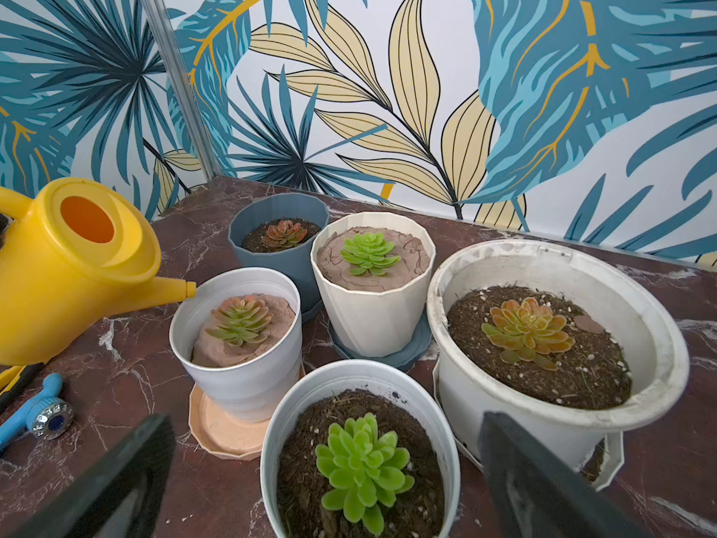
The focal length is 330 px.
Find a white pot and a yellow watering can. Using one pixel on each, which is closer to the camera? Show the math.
White pot: at (239, 385), depth ≈ 29.5 cm
Yellow watering can: at (44, 280), depth ≈ 22.4 cm
Compare the depths: 22.4 < 29.5
Closer: yellow watering can
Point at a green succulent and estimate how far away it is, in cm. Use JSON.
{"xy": [362, 464], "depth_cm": 20.9}
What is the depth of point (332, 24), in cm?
55.7
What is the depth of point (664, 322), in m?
0.230
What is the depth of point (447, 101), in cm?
53.1
